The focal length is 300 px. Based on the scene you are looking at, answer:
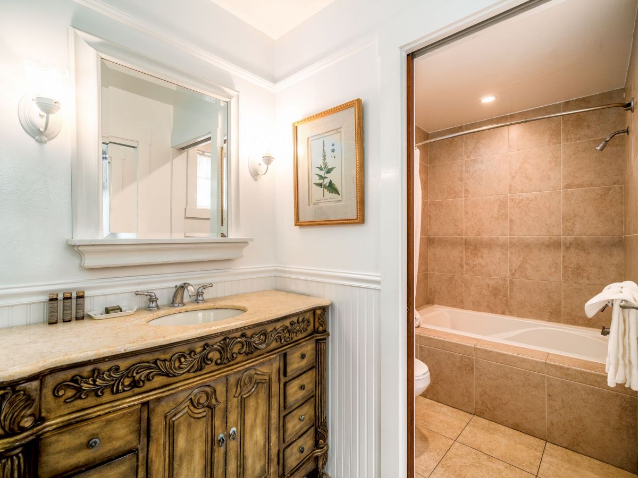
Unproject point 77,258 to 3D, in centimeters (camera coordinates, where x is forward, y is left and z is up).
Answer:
(125, 101, -8)

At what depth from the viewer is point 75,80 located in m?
1.24

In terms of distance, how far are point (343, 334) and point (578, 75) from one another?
2376mm

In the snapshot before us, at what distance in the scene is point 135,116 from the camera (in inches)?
55.9

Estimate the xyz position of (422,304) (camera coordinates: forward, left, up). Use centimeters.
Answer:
(321, -111, -70)

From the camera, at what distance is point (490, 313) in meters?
2.88

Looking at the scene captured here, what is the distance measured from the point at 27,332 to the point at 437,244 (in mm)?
3191

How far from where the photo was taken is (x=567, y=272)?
2480mm

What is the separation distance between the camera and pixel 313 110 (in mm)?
1776

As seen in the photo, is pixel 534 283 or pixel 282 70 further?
pixel 534 283

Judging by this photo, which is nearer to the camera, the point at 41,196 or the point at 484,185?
the point at 41,196

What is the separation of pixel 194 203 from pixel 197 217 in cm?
8

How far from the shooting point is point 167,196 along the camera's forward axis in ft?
5.01

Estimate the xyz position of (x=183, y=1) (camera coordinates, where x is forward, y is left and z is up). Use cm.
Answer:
(154, 70, 122)

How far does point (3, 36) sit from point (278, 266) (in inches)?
61.7

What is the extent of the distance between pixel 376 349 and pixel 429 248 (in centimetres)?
208

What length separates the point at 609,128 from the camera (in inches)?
90.2

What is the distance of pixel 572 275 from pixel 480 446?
159cm

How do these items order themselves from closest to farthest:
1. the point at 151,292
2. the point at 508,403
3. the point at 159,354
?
the point at 159,354, the point at 151,292, the point at 508,403

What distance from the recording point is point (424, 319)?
2975 millimetres

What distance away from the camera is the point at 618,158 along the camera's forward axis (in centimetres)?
226

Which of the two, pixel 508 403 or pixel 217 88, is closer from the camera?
pixel 217 88

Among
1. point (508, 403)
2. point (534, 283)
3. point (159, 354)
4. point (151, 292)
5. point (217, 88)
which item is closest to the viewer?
point (159, 354)
